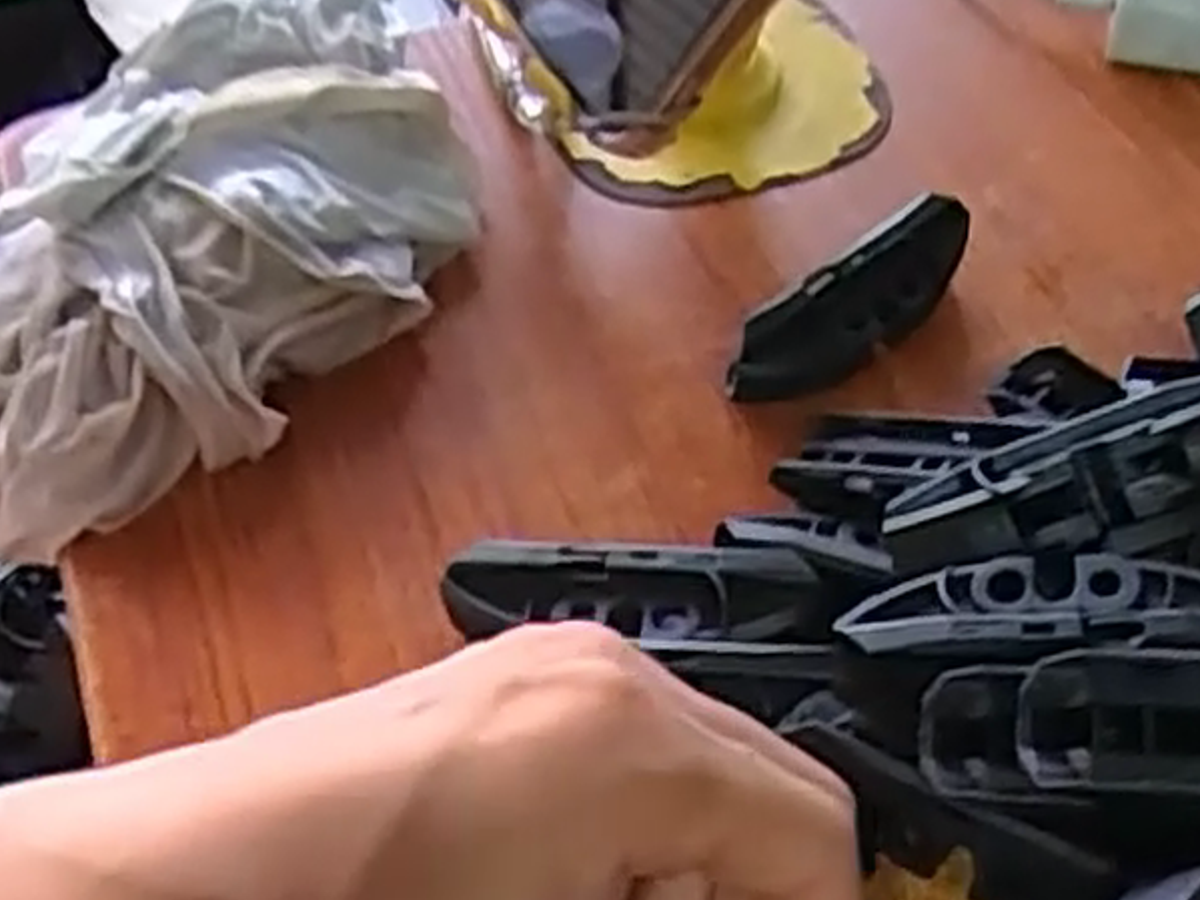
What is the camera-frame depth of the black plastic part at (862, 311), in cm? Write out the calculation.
Edge pixels: (727, 391), (969, 225)
True span across the view ≈ 6.7 cm
Span in pixels = sqrt((969 - 727)^2 + (391 - 225)^2) = 293 px
Focal length ≈ 1540 px
Depth = focal length * true span / span in pixels = 1540 * 6.7 / 293 = 35.2 cm
